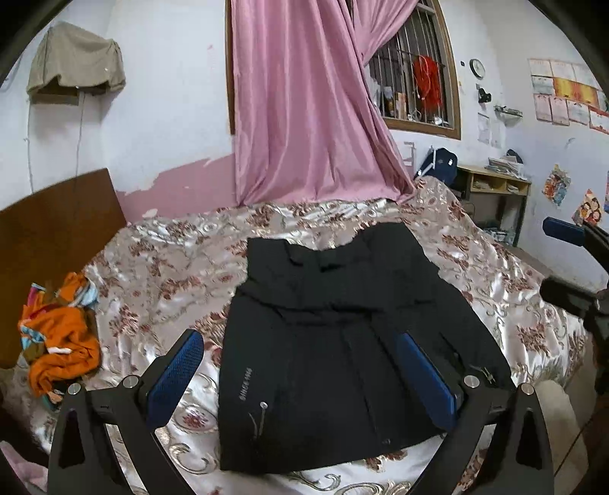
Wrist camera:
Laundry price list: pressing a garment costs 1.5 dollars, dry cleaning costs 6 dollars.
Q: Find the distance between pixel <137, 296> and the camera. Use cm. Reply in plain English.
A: Roughly 66.6 cm.
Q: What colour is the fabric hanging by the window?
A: Pink
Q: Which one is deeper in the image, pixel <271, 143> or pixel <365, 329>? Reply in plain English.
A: I'd go with pixel <271, 143>.
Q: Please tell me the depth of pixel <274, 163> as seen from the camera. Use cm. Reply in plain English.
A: 124.9 cm, roughly.
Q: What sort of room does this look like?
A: A bedroom
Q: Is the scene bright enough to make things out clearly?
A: Yes, the room is brightly lit and most things are easy to make out.
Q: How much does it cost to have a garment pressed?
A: 1.5 dollars
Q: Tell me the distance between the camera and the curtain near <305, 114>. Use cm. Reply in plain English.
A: Close to 114.9 cm.
